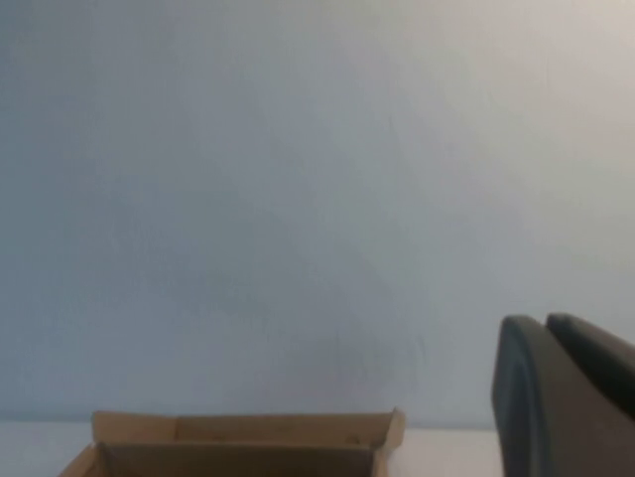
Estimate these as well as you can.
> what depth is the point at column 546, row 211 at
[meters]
0.714
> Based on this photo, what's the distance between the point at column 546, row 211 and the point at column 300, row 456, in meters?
0.401
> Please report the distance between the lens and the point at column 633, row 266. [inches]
28.1
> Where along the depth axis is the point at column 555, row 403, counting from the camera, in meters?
0.078
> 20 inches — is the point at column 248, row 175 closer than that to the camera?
Nope.
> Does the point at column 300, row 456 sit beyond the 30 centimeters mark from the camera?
Yep.
